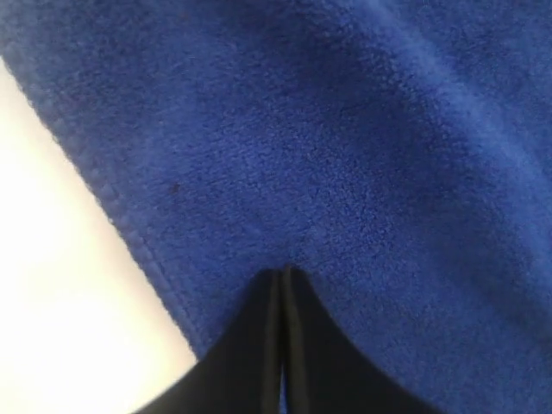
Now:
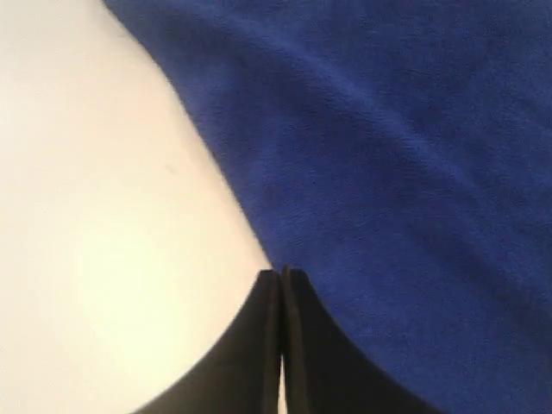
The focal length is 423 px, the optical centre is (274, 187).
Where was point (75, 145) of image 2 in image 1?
out of view
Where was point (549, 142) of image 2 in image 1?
out of view
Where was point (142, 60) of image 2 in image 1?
out of view
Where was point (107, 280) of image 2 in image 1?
out of view
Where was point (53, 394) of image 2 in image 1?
out of view
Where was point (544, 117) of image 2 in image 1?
out of view
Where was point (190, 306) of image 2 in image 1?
out of view
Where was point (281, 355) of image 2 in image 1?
on the gripper
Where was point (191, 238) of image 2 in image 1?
out of view
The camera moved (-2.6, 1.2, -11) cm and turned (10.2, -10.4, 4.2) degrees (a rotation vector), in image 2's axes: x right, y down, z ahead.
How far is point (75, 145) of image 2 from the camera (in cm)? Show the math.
Match in image 1: out of view, so can't triangulate
Depth by eye ~ 23.9 cm
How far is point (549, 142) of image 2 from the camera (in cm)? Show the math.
Match in image 1: out of view, so can't triangulate
Depth by eye ~ 21.6 cm
